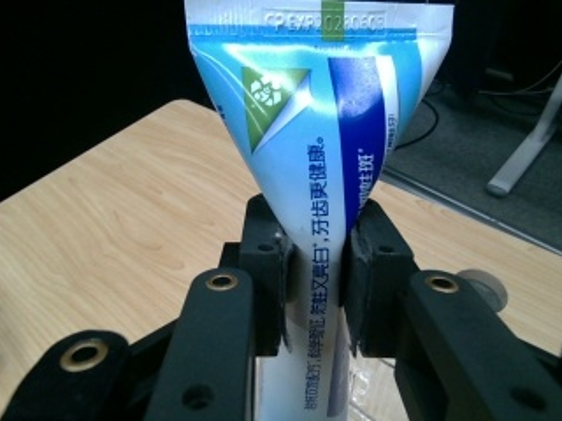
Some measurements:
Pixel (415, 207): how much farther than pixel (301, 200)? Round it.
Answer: About 14in.
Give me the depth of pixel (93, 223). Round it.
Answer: It's roughly 18in from the lens.
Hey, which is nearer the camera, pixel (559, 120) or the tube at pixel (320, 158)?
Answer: I'd say the tube at pixel (320, 158).
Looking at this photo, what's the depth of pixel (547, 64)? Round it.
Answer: It's roughly 63in from the lens.
